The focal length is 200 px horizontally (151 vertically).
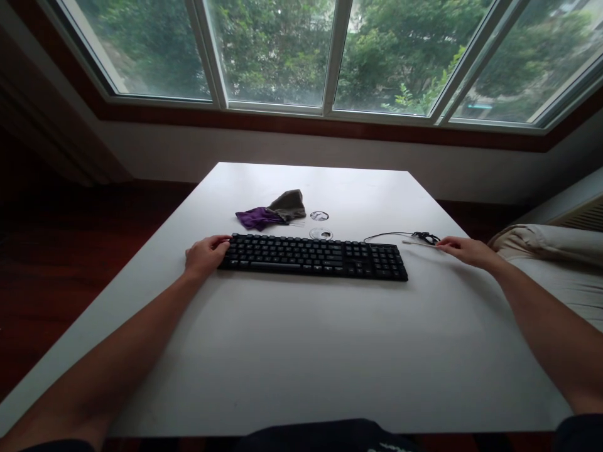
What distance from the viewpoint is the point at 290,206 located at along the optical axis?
63.3 centimetres

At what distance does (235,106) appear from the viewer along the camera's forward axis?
1.34m

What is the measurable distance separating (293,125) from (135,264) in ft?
4.45

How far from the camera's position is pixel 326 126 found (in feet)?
4.31

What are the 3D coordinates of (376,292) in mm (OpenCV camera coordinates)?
(162, 190, 421)

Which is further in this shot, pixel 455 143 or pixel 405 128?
pixel 455 143

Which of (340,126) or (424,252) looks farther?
(340,126)

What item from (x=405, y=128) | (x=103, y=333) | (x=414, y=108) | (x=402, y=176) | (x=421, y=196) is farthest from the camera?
(x=414, y=108)

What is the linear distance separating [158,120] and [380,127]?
151.2cm

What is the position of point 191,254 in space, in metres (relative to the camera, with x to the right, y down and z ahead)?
(-0.242, 0.083, 0.437)

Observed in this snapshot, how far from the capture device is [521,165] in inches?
64.04

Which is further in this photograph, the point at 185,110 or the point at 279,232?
the point at 185,110

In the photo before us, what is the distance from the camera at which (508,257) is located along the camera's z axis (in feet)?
4.26

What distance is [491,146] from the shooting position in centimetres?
144.6

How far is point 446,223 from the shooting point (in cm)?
65.8

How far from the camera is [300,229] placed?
1.943 feet

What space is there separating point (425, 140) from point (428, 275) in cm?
147.1

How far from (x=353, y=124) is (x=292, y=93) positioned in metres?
6.35

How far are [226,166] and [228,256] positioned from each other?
653 mm

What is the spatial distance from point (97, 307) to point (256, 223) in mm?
398

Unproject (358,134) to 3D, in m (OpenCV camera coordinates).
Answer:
(0.405, -0.868, 1.392)

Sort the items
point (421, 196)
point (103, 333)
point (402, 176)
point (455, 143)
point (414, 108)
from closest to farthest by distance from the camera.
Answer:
point (103, 333) < point (421, 196) < point (402, 176) < point (455, 143) < point (414, 108)

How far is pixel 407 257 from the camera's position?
510 millimetres
